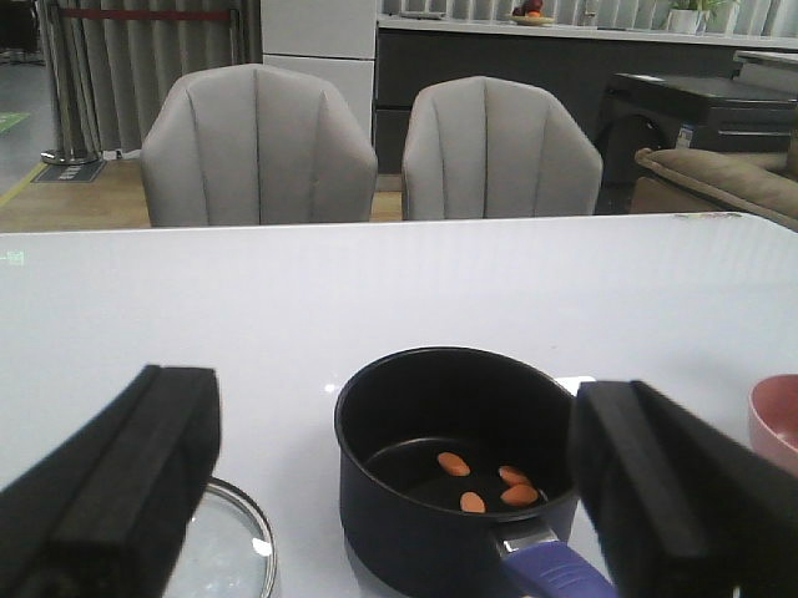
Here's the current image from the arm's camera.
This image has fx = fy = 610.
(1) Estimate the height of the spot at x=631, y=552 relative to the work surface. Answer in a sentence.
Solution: Measured up from the work surface, the spot at x=631, y=552 is at 0.271 m.
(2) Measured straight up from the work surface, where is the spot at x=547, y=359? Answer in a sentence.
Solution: Measured up from the work surface, the spot at x=547, y=359 is at 0.000 m.
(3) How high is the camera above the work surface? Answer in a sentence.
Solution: The lens's height over the work surface is 0.339 m.
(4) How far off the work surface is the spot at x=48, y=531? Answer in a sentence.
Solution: The spot at x=48, y=531 is 0.282 m above the work surface.
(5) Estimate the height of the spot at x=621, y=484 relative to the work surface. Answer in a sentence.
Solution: The spot at x=621, y=484 is 0.277 m above the work surface.
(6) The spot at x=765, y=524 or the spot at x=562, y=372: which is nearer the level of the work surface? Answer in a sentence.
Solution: The one that's lower is the spot at x=562, y=372.
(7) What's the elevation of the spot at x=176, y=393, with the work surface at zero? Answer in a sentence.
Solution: Measured up from the work surface, the spot at x=176, y=393 is at 0.280 m.
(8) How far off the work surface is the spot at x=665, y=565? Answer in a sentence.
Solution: Measured up from the work surface, the spot at x=665, y=565 is at 0.277 m.
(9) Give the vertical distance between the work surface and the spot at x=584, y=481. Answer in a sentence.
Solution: The spot at x=584, y=481 is 0.268 m above the work surface.
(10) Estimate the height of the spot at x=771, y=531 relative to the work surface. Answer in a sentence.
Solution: Relative to the work surface, the height of the spot at x=771, y=531 is 0.286 m.
